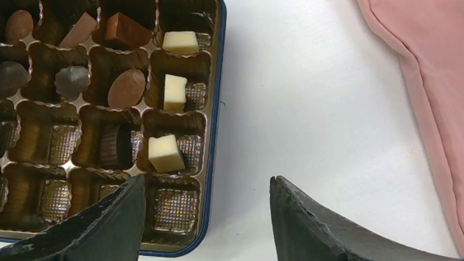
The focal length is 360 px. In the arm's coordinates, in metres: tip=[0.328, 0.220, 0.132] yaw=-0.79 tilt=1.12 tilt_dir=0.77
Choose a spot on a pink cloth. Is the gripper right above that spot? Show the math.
Pink cloth: pixel (461, 1)
Where the gripper would land: (206, 196)
Offset right in the picture ≈ 0.197 m
Offset up in the picture ≈ 0.152 m
Picture right, in the arm's axes = (cos(yaw), sin(yaw)) = (cos(-0.79), sin(-0.79)) = (0.704, -0.710)
Picture up, in the arm's axes = (-sin(yaw), cos(yaw)) = (0.710, 0.704)
Move = offset right · picture right + offset up · picture up = 0.197 · (0.704, -0.710) + 0.152 · (0.710, 0.704) = (0.247, -0.033) m
New position = tip + move = (0.328, 0.220) + (0.247, -0.033) = (0.575, 0.187) m
Distance to move = √(0.247² + (-0.033)²) = 0.249 m
Lined up (within 0.02 m)? 0.249 ≥ 0.02, so no
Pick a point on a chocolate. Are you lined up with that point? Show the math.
Chocolate: pixel (128, 35)
Where the gripper would land: (206, 196)
Offset right in the picture ≈ -0.059 m
Offset up in the picture ≈ 0.120 m
Picture right, in the arm's axes = (cos(yaw), sin(yaw)) = (cos(-0.79), sin(-0.79)) = (0.704, -0.710)
Picture up, in the arm's axes = (-sin(yaw), cos(yaw)) = (0.710, 0.704)
Move = offset right · picture right + offset up · picture up = -0.059 · (0.704, -0.710) + 0.120 · (0.710, 0.704) = (0.044, 0.126) m
New position = tip + move = (0.328, 0.220) + (0.044, 0.126) = (0.372, 0.346) m
Distance to move = √(0.044² + 0.126²) = 0.133 m
Lined up (within 0.02 m)? 0.133 ≥ 0.02, so no
